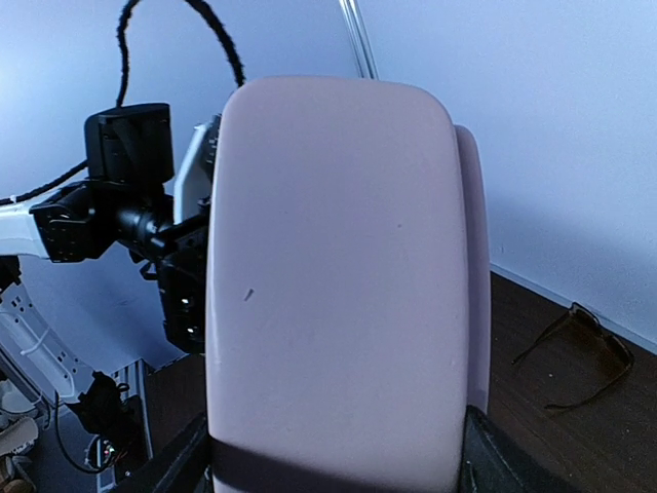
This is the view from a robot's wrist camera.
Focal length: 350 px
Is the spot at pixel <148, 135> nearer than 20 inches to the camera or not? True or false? True.
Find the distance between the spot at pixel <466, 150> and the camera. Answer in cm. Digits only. 9.7
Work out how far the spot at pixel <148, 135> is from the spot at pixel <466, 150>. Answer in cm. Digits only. 22.0
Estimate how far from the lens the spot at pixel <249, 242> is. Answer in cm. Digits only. 8.1
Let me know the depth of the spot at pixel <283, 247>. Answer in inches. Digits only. 3.2
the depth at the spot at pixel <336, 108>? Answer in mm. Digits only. 88
